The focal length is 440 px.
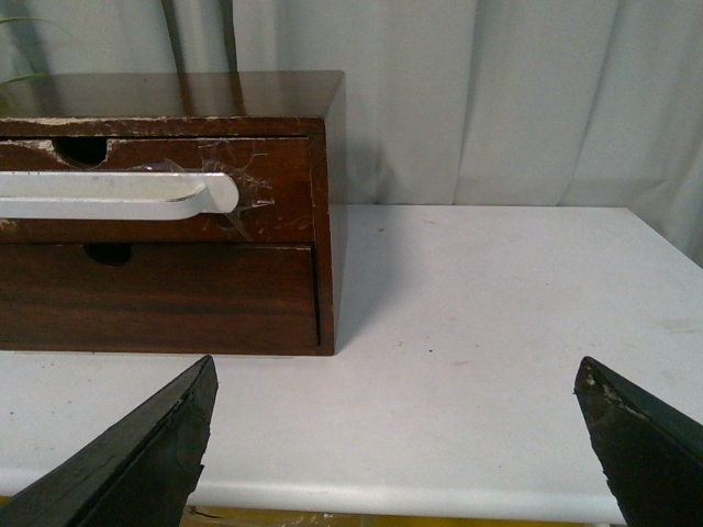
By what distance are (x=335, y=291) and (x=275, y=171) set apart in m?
0.127

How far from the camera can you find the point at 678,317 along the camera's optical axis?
43.9cm

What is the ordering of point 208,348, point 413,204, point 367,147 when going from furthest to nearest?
point 413,204 → point 367,147 → point 208,348

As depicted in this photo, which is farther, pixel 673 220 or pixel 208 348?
pixel 673 220

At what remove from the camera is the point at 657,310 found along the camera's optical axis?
1.477 ft

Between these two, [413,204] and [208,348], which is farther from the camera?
[413,204]

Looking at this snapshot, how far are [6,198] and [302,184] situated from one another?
0.197 metres

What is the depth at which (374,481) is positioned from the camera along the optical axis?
291 mm

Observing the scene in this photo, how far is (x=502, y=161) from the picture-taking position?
2.035 feet

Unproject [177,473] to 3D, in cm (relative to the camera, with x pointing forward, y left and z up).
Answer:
(8.3, 3.3, -3.9)

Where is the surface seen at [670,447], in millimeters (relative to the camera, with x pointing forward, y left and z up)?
(73, -54, -30)

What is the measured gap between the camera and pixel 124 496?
0.068 m

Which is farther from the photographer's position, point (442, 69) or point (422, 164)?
point (422, 164)

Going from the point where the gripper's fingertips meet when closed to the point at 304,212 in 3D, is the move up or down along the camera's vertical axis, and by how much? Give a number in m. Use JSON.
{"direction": "up", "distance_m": 0.063}

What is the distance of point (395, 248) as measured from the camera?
567mm

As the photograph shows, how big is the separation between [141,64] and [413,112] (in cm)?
35.9

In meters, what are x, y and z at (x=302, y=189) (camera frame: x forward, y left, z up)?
(0.307, 0.035, 0.056)

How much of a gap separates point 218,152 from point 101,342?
222mm

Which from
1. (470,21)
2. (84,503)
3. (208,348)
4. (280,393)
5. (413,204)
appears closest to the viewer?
(84,503)

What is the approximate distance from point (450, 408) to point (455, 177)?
39.0cm

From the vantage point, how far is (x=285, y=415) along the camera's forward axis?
338 millimetres

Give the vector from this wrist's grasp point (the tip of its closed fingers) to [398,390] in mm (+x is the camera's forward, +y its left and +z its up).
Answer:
(259, -30, -78)

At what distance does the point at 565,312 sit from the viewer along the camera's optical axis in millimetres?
450

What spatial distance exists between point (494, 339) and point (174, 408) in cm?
37.5

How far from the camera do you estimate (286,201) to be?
312mm

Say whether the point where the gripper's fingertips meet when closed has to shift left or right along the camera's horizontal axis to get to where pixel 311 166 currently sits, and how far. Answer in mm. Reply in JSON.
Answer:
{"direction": "left", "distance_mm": 36}

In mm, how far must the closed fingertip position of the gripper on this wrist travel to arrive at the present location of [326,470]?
231
